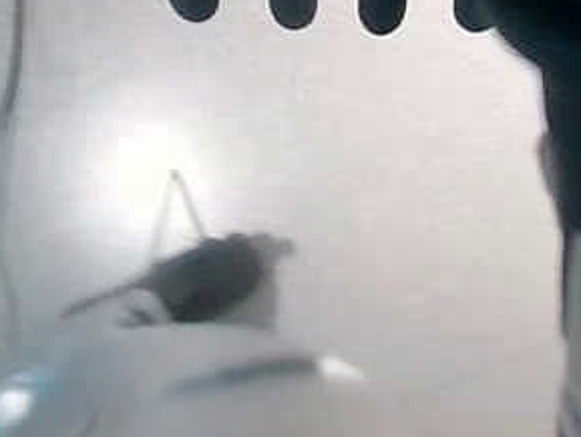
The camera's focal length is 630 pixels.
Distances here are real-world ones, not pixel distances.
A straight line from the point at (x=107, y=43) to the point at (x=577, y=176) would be 615 mm long.
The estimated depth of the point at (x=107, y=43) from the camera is 630 mm.
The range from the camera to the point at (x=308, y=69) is 653 mm.
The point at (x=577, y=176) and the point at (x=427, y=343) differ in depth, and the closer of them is the point at (x=577, y=176).
